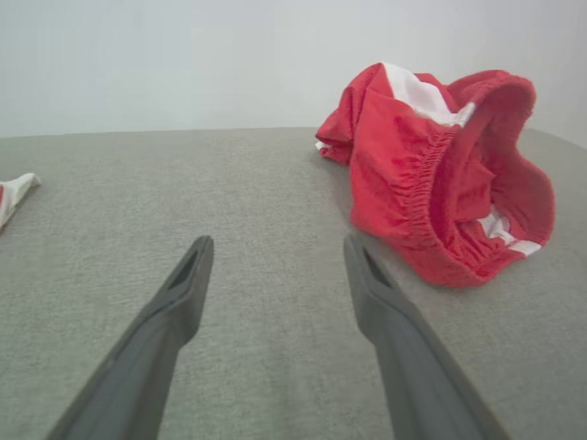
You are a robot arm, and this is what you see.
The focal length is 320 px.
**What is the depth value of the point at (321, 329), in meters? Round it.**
0.19

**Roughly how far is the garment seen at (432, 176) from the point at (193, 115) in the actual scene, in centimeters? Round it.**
51

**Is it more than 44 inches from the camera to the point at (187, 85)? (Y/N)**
N.

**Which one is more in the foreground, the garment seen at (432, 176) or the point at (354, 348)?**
point at (354, 348)

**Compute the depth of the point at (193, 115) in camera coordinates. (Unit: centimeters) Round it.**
60

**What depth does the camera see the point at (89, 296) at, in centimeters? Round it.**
19

